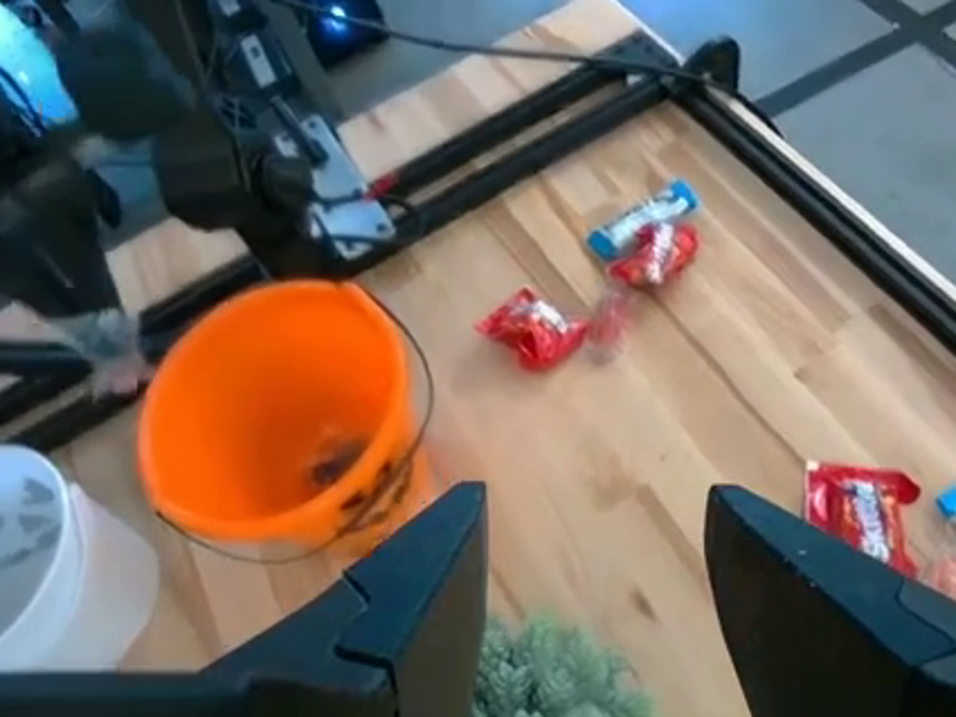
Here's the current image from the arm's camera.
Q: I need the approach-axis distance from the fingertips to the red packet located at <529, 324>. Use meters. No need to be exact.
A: 0.43 m
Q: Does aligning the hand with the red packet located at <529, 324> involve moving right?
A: no
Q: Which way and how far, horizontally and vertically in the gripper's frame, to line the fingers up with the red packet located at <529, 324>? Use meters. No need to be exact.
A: left by 0.02 m, then down by 0.08 m
